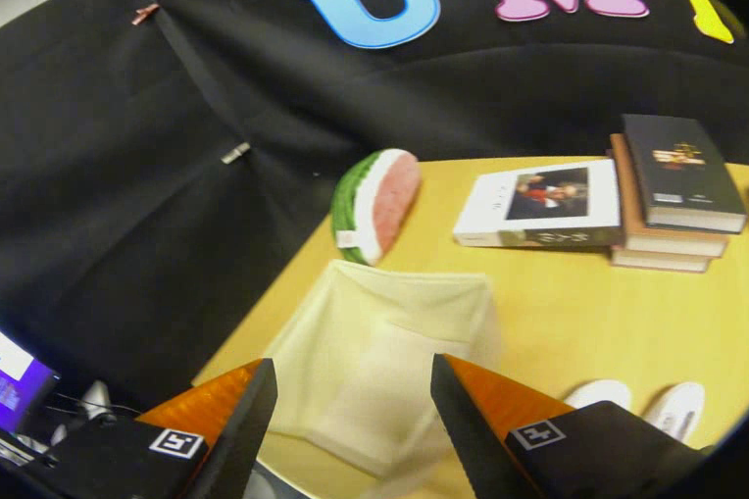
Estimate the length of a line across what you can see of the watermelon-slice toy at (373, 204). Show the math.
Actual size ~ 14.9 cm
Endpoints: (336, 187), (404, 218)
Apparent size = sqrt((404 - 336)**2 + (218 - 187)**2) = 75 px
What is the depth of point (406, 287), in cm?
33.7
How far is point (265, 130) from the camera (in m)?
0.973
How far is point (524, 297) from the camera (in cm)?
39.5
